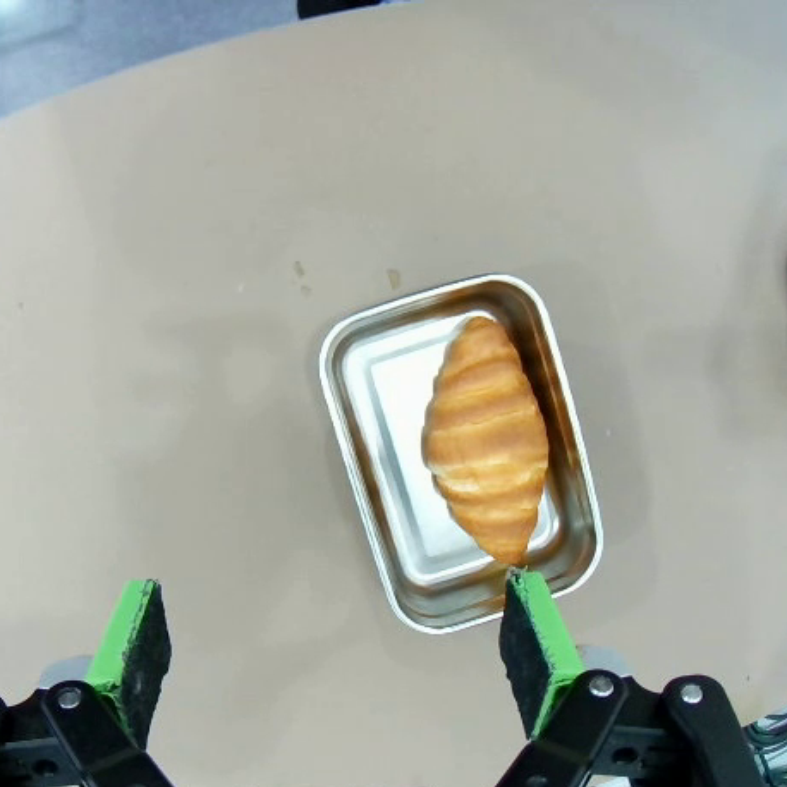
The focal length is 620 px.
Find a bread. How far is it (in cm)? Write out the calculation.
Position in the image: (483, 439)
Edge pixels: (485, 318), (485, 550)
Size in the image = 550 - 318 = 232 px
Physical size ≈ 13.5 cm
Distance from the camera = focal length · physical size / size in the image = 620 · 13.5 / 232 = 36.1 cm
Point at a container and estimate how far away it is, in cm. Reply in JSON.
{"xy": [380, 356], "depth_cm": 36.8}
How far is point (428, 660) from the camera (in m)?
0.390
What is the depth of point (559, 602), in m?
0.380
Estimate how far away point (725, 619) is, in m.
0.376
